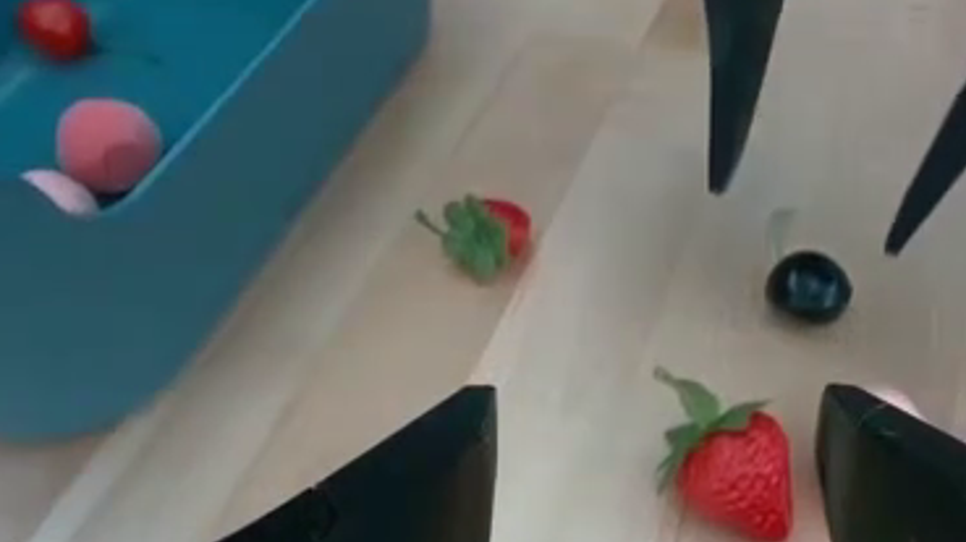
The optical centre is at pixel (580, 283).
(1) Using the camera axes x right, y down, z forward, what are the x, y, z coordinates of the dark cherry in inches?
Solution: (2.7, 0.0, 10.1)
